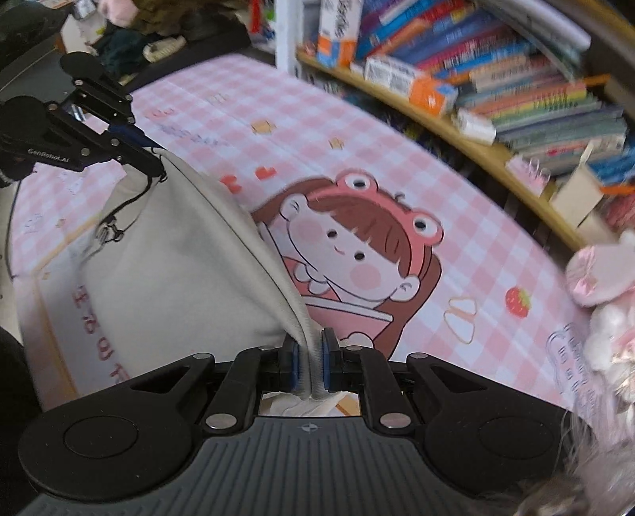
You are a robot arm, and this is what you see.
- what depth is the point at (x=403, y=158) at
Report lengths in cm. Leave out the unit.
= 36.8
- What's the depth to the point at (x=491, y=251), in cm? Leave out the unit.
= 29.8
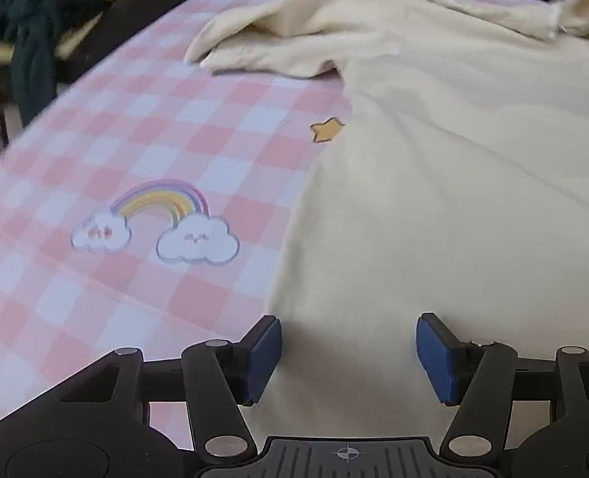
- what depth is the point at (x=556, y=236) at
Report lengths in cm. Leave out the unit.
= 16.3
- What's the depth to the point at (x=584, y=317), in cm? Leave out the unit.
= 13.7
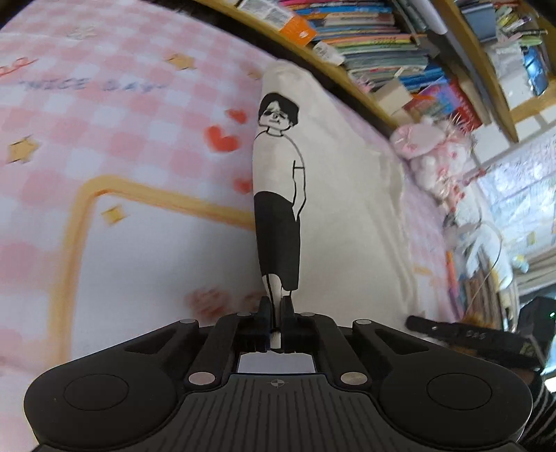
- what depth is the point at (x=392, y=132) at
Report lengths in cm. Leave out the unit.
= 52.5
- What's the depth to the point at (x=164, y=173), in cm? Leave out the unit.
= 17.7
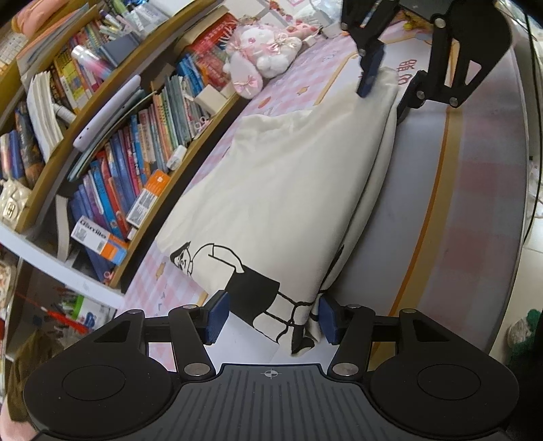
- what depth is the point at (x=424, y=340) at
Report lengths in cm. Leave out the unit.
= 7.4
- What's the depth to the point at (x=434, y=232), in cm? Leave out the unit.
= 13.1
